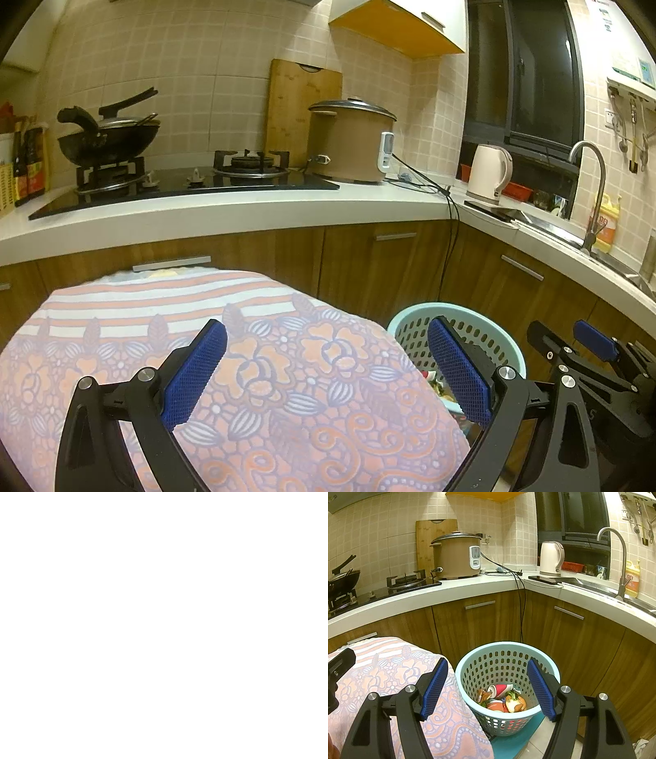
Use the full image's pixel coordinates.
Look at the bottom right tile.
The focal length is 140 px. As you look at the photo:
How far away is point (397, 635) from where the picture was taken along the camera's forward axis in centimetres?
43.4

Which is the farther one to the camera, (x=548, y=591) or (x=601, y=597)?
(x=548, y=591)

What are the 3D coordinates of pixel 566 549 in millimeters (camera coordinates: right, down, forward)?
(631, -640, 950)

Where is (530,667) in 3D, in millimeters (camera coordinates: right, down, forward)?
(32, 33, 107)

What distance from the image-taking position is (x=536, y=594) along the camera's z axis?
622 mm

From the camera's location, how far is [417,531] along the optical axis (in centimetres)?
71.7

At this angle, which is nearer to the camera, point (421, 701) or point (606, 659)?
point (421, 701)

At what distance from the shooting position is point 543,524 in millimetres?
1073

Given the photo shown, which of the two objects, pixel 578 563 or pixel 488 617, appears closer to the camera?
pixel 488 617

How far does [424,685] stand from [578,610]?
55.0 cm

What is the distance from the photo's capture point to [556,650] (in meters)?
0.615

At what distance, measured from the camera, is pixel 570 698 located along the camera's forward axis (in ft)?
0.208

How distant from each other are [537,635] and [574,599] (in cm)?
28.6

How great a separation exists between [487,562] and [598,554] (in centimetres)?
90.1

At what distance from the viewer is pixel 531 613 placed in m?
0.683

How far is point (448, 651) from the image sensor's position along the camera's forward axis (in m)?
0.591

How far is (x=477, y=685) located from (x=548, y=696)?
420mm
